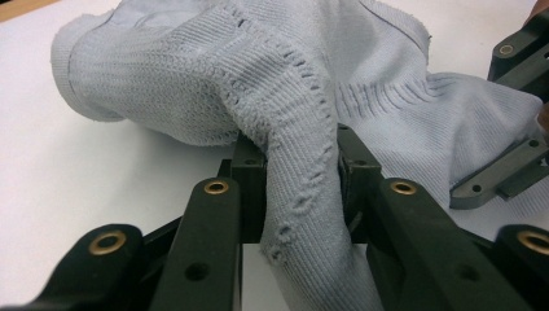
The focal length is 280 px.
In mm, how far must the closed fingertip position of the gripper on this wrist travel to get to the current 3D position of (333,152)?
28

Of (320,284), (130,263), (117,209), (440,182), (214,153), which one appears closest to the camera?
(130,263)

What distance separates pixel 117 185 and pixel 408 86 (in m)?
0.17

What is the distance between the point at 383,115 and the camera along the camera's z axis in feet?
0.43

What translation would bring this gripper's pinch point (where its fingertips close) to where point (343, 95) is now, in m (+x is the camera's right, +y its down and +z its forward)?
(0.027, -0.023, 0.022)

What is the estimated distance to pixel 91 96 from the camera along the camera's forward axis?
119 mm

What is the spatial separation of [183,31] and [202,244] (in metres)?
0.07

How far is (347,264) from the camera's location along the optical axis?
7.8cm

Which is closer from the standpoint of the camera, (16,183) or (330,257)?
(330,257)

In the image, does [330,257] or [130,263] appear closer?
[130,263]

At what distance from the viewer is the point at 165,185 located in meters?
0.17

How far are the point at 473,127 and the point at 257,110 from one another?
3.89 inches

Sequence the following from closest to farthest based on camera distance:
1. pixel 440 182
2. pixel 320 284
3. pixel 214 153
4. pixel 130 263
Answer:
1. pixel 130 263
2. pixel 320 284
3. pixel 440 182
4. pixel 214 153

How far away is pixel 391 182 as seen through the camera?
0.08m

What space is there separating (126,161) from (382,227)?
168mm

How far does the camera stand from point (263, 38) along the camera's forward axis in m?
0.09

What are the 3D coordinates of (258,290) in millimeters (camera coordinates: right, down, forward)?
(-8, 67, 138)

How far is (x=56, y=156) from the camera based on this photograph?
0.604 ft

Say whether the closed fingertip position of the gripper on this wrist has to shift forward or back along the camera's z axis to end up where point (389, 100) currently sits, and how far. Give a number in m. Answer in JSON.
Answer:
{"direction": "forward", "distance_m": 0.027}

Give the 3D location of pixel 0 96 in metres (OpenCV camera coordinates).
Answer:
(-0.213, -0.046, 0.217)

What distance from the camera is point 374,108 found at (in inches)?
5.22

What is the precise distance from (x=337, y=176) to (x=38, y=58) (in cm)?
29.4

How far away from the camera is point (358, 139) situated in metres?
0.10

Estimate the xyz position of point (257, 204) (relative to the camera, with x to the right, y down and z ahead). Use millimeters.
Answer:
(-5, 14, 83)

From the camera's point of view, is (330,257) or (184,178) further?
(184,178)

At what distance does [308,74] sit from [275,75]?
0.40 inches

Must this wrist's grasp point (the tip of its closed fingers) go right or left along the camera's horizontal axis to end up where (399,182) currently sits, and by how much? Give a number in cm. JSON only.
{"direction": "right", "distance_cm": 2.9}
